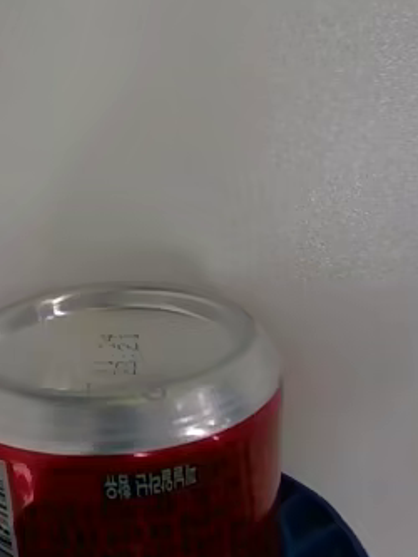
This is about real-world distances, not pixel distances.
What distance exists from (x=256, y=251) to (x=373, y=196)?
0.024 meters

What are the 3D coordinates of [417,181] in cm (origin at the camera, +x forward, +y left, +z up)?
(12.6, -3.8, 1.8)

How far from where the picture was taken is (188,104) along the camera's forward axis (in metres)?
0.122

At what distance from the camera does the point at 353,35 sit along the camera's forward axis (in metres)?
0.119

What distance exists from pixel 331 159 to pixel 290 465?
64mm

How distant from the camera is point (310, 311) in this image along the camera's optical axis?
0.434 feet

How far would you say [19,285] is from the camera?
128mm

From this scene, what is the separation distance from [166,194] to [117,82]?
0.022 meters

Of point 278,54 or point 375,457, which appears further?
point 375,457

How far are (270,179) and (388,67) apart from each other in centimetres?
2.8

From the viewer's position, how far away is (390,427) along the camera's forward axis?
0.456 ft

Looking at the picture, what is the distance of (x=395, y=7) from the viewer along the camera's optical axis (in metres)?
0.118

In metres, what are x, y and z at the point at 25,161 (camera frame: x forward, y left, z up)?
(0.121, 0.035, 0.022)

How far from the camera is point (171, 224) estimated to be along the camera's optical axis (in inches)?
5.02

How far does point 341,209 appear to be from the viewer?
5.02 inches

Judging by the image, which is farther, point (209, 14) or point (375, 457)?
point (375, 457)
